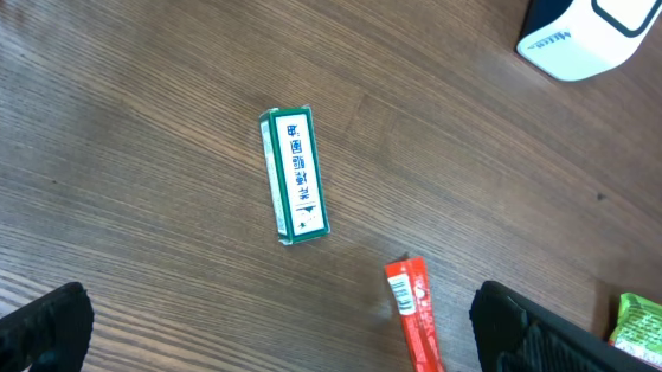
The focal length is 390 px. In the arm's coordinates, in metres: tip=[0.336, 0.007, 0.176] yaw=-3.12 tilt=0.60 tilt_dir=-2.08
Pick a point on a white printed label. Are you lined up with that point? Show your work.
White printed label: at (295, 138)
Where the gripper would land if lowered vertically: (196, 227)
Gap right in the picture ≈ 0.064 m
Gap up in the picture ≈ 0.065 m
Picture right, in the arm's axes = (cos(yaw), sin(yaw)) = (cos(-3.12), sin(-3.12)) = (-1.000, -0.022)
Picture up, in the arm's axes = (-sin(yaw), cos(yaw)) = (0.022, -1.000)
Move = gap right × picture right + gap up × picture up = 0.064 × (-1.000, -0.022) + 0.065 × (0.022, -1.000) = (-0.063, -0.066) m
New position = tip + move = (0.336, 0.007) + (-0.063, -0.066) = (0.273, -0.059) m
Length of the move = √((-0.063)² + (-0.066)²) = 0.091 m
Lined up (within 0.02 m)? 0.091 ≥ 0.02, so no
